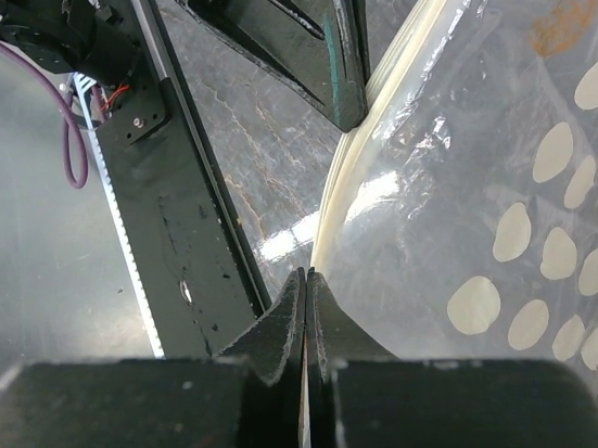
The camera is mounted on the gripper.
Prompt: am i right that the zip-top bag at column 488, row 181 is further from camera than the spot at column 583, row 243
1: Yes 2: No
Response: 2

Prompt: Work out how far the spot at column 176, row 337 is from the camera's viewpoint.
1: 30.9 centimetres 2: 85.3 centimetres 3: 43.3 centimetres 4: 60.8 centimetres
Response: 3

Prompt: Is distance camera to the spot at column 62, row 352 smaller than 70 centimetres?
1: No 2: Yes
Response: 2

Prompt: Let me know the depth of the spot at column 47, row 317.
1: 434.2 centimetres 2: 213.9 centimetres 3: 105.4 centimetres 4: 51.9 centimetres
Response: 4

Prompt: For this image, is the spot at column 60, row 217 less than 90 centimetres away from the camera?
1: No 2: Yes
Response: 2

